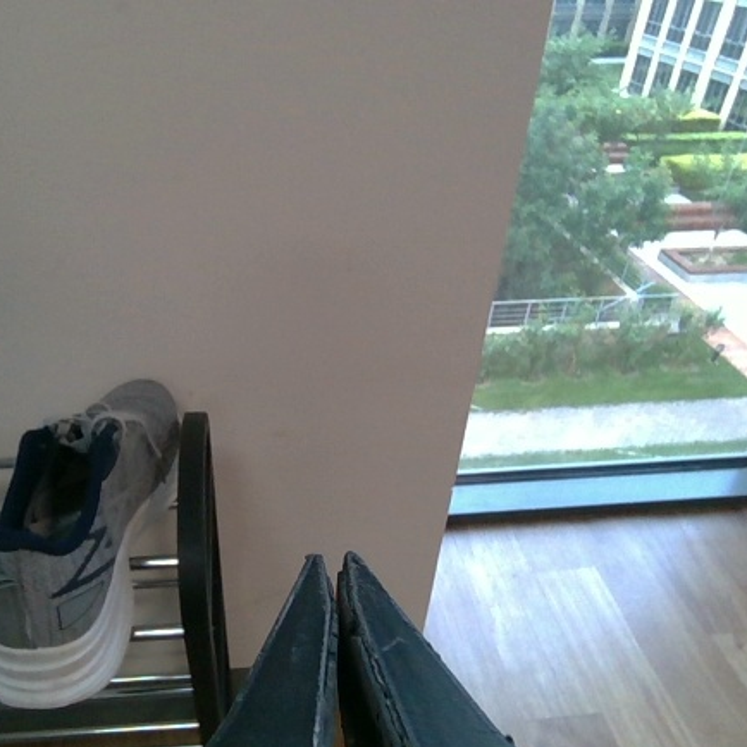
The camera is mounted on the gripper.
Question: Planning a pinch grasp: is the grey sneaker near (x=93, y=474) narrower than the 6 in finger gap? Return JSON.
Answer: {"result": true}

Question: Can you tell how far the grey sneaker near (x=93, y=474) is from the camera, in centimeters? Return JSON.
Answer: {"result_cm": 41.9}

